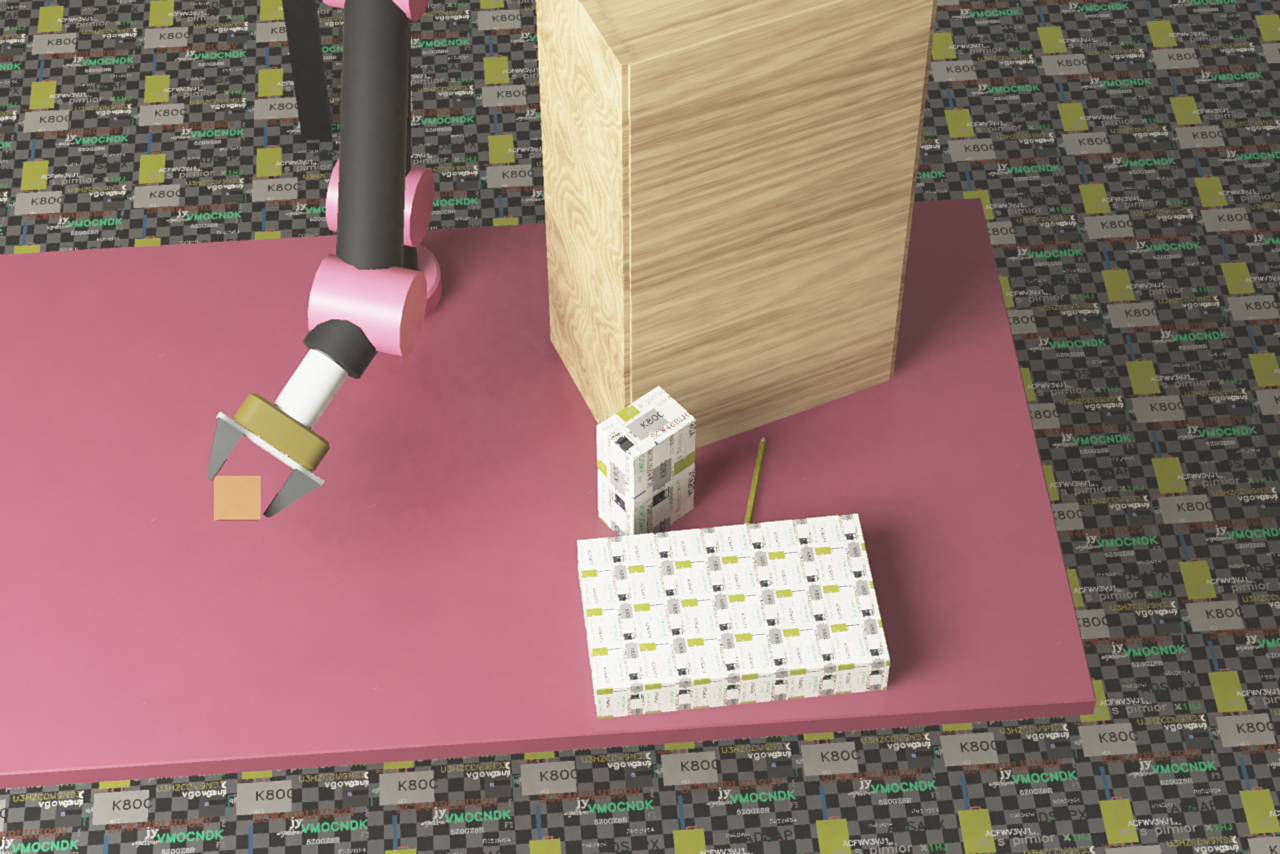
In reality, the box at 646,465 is 11 cm wide.
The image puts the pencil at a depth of 282 cm.
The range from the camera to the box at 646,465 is 267 cm.
